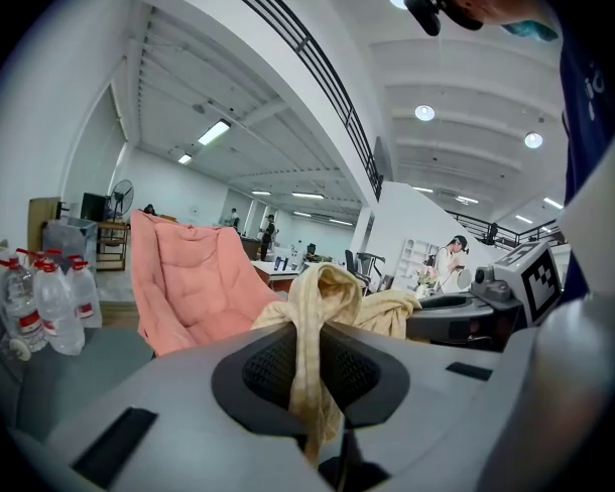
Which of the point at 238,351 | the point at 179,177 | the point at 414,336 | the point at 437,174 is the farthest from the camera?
the point at 437,174

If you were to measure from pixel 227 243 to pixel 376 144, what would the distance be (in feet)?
18.212

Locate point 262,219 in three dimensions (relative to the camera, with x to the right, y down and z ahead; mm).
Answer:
(-1632, -981, 5381)

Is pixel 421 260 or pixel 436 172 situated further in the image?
pixel 436 172

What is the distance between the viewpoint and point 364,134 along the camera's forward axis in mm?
3033

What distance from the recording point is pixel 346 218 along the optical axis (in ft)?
17.971

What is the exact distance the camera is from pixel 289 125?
208.2cm

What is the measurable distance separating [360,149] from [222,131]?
2827 mm

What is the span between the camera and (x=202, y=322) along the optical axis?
0.643m

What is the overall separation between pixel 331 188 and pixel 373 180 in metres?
1.327

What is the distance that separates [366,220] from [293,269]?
298.0 cm

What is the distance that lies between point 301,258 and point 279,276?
3.994 meters

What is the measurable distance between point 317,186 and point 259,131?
81.91 inches

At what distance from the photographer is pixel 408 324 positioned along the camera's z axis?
133mm

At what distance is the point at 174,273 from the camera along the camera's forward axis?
0.605 m

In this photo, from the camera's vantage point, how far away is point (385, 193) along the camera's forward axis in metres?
4.668

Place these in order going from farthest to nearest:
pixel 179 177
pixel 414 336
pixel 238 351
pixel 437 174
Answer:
1. pixel 437 174
2. pixel 179 177
3. pixel 414 336
4. pixel 238 351

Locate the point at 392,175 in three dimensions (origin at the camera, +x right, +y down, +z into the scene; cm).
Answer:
(346.9, -286.7, 546.4)

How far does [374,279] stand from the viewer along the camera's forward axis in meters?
3.590

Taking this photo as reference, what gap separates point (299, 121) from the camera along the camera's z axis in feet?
6.382

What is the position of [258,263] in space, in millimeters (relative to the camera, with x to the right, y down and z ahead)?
(-663, 239, 1997)

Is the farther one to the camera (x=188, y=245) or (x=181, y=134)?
(x=181, y=134)
